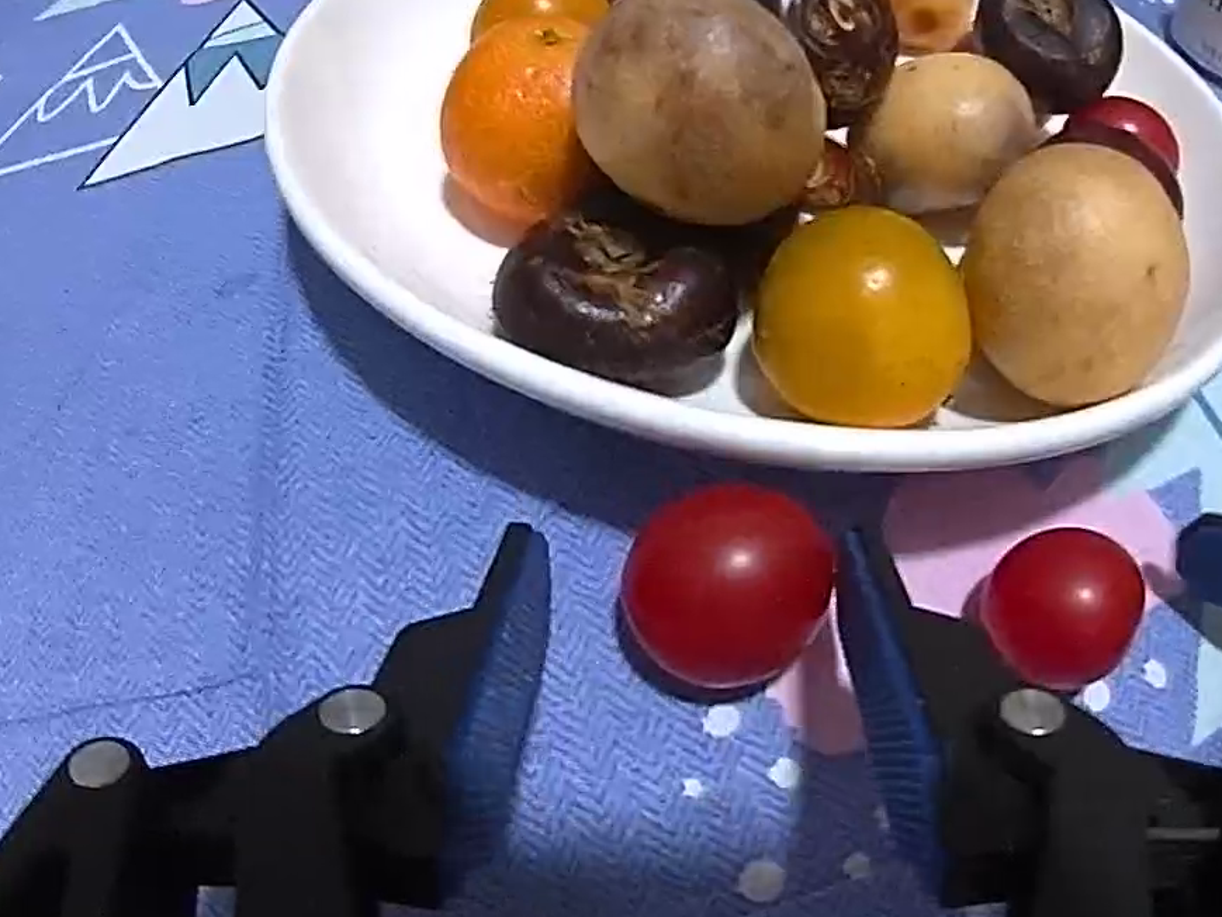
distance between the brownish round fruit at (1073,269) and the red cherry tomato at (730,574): 71 millimetres
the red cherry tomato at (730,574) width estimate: 31 millimetres
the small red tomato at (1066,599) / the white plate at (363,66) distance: 199 millimetres
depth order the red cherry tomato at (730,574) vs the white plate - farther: The white plate
